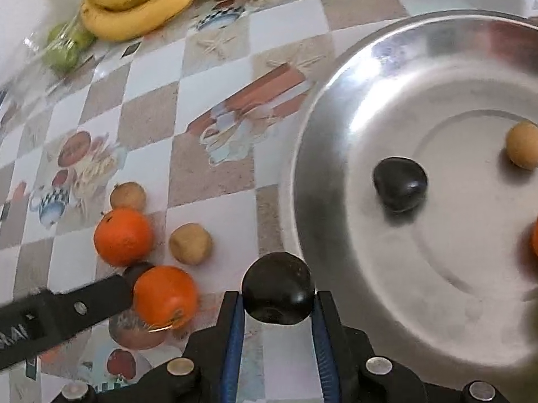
Input: Looking at this photo directly, which side of the picture is the silver plate near 449,292 on, right or left?
Output: Right
Input: Suppose a fan blew on the silver plate near 449,292 from the side that faces away from the centre of the picture. Which way would it get pushed, right or left?
Output: Left
